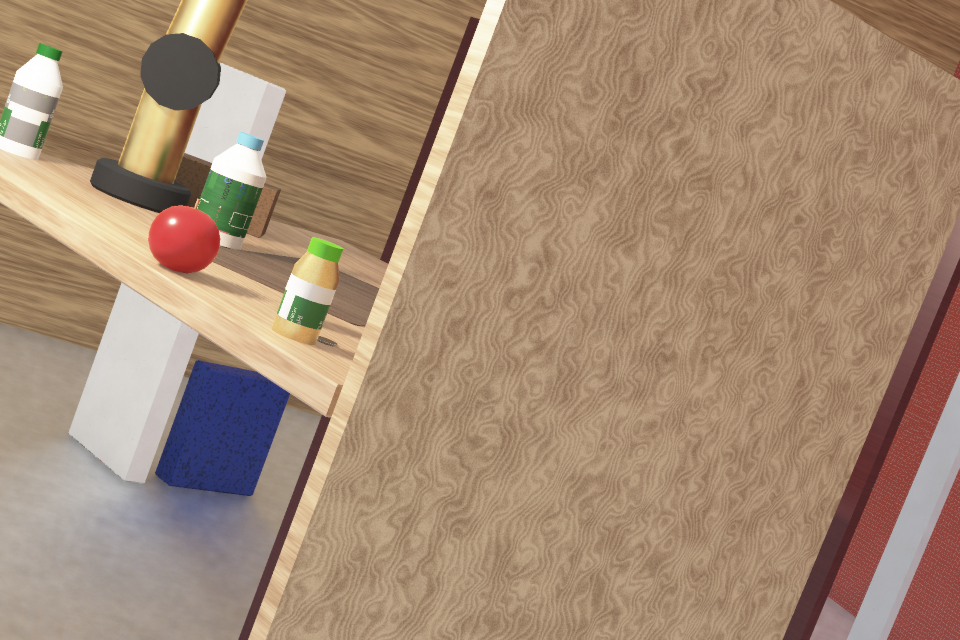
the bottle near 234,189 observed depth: 1.81 metres
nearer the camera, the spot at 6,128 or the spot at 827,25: the spot at 827,25
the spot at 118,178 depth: 1.89 metres
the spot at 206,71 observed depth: 1.89 metres
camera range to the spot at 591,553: 1.49 metres
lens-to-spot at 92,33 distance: 4.30 metres
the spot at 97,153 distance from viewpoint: 4.38 metres
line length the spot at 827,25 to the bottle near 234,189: 0.72 metres
